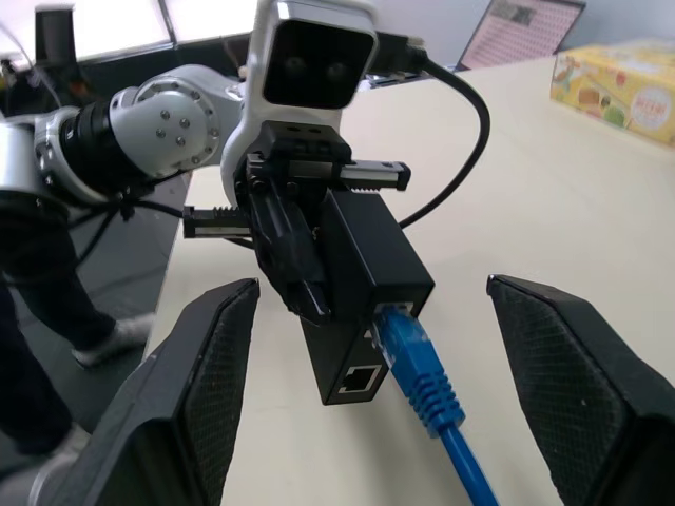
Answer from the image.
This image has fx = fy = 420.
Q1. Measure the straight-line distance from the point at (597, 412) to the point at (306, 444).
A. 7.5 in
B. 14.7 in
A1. A. 7.5 in

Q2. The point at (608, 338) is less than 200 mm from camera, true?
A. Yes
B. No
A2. A. Yes

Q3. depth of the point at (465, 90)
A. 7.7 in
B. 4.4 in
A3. A. 7.7 in

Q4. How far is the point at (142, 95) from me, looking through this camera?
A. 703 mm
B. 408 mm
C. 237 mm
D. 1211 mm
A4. C. 237 mm

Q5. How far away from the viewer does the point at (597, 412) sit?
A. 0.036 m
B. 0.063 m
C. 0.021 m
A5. B. 0.063 m

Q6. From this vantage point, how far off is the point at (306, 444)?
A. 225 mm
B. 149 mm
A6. A. 225 mm

